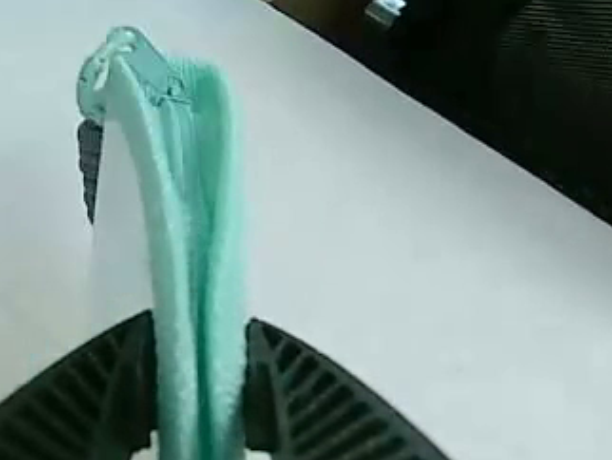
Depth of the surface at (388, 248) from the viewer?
Around 44.3 cm.
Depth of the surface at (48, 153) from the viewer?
Around 42.4 cm.
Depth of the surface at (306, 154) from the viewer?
Around 47.0 cm.
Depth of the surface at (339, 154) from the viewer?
Around 47.6 cm.
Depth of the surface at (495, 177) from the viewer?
Around 49.5 cm.
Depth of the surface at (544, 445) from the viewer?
Around 39.5 cm.
